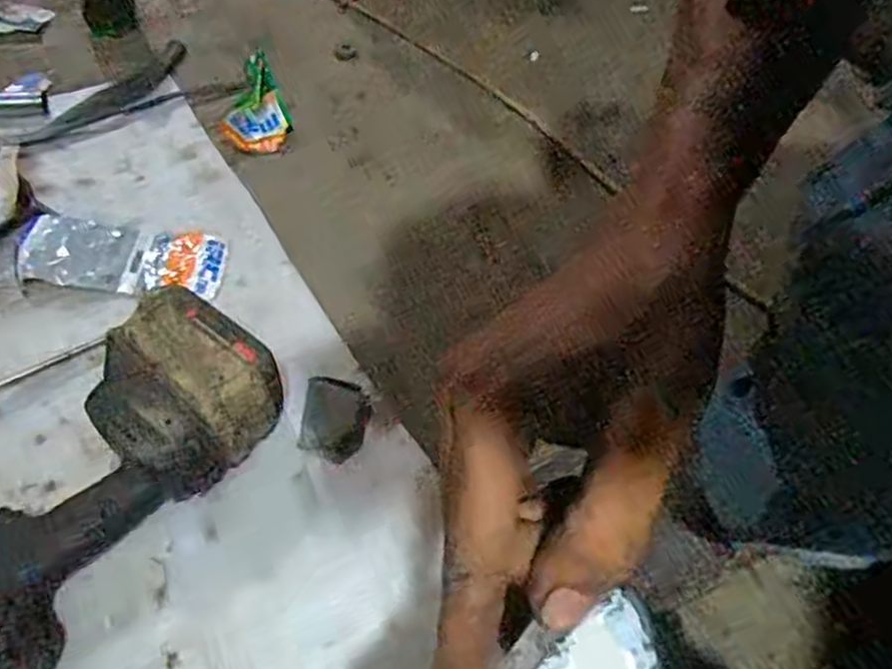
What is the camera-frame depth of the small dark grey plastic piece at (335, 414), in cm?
51.2
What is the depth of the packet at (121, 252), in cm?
62.0
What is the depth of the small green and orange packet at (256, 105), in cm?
78.0
